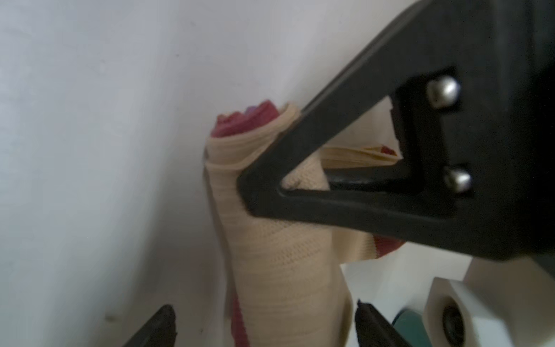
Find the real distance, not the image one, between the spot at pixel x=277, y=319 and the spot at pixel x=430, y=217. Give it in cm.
6.2 cm
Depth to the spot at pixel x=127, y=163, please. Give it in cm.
8.7 cm
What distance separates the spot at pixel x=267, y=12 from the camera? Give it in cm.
10.9 cm
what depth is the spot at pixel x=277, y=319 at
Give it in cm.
8.8 cm
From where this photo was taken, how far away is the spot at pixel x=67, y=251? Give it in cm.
8.0 cm
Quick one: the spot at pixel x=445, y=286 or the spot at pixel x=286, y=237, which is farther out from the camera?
The spot at pixel x=445, y=286
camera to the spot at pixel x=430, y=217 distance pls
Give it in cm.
6.9 cm
